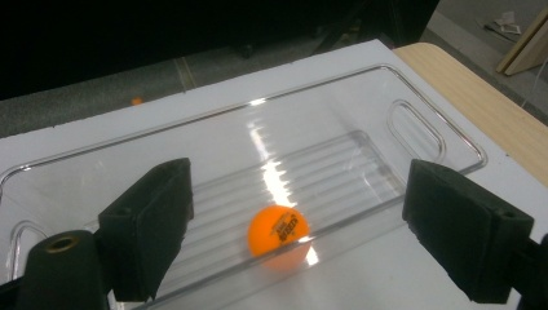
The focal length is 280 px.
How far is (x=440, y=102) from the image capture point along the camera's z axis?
295mm

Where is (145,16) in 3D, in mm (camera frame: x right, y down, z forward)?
(-449, -486, 977)

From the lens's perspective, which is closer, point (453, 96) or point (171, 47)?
point (453, 96)

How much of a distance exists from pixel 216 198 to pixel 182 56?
1.145 metres

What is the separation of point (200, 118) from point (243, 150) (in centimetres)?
5.5

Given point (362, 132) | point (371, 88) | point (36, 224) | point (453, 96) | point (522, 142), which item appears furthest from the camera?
point (453, 96)

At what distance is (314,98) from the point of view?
208mm

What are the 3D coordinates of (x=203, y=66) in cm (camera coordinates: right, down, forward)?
(-32.5, -41.1, 130.6)

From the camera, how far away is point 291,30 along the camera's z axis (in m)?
1.353

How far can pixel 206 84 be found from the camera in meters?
1.240

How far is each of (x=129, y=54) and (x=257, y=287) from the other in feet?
3.825

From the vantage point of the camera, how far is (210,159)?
214 mm

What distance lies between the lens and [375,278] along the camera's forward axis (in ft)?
0.628

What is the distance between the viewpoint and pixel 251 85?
305mm

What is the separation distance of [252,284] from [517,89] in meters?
1.726

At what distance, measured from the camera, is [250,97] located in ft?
0.966

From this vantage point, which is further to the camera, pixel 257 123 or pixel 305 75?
pixel 305 75
